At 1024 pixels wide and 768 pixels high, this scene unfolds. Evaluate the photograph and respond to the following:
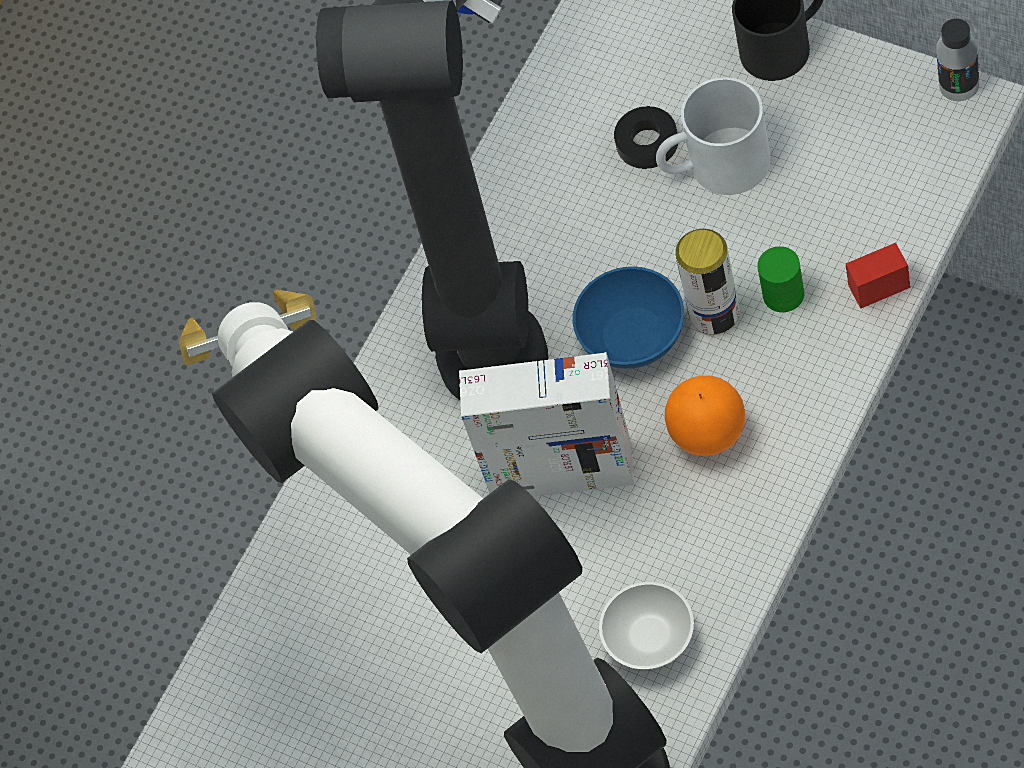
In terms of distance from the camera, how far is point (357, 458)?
283.5 centimetres

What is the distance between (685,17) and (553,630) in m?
0.956

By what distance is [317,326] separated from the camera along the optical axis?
2916 mm

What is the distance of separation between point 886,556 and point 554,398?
101.4 cm

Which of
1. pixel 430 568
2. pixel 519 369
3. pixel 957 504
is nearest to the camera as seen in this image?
pixel 430 568

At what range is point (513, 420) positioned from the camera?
3.122 metres

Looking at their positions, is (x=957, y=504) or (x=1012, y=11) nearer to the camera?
(x=1012, y=11)

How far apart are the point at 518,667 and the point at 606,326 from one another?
607 millimetres

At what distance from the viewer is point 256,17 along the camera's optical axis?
455.7 centimetres

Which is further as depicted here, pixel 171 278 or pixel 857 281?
pixel 171 278

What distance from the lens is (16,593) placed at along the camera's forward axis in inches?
164.21

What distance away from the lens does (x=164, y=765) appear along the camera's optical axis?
10.463ft

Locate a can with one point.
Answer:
(707, 281)

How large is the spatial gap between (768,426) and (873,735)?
755 mm

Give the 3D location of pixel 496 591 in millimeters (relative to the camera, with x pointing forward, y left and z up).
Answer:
(2729, 13, -178)

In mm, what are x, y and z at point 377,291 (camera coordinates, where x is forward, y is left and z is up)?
(4305, 182, 125)

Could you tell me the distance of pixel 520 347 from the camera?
323.9 cm

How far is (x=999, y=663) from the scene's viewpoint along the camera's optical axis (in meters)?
3.906

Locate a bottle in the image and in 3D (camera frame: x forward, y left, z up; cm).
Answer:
(957,61), at (335.0, -46.8, 33.9)
